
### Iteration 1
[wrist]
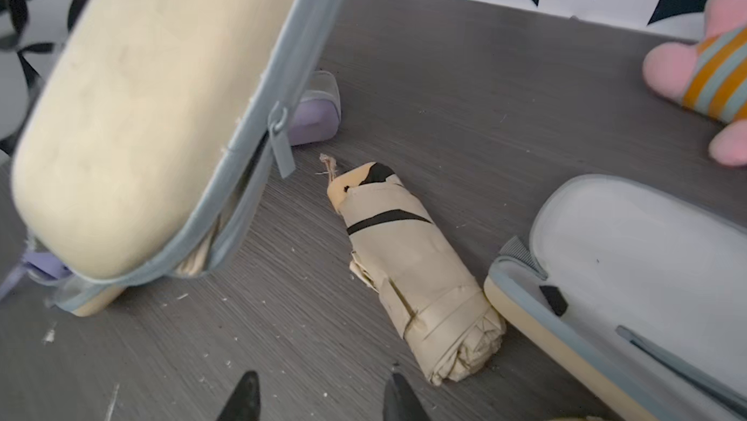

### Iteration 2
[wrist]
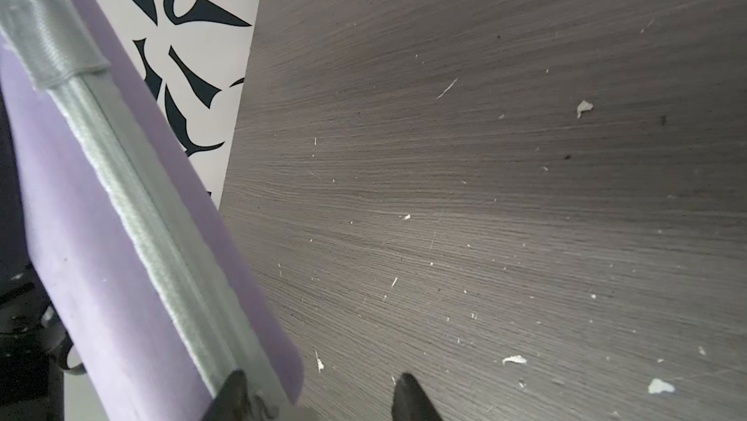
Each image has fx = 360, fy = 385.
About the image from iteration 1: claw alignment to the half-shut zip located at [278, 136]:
left: 1.8 centimeters and up: 4.9 centimeters
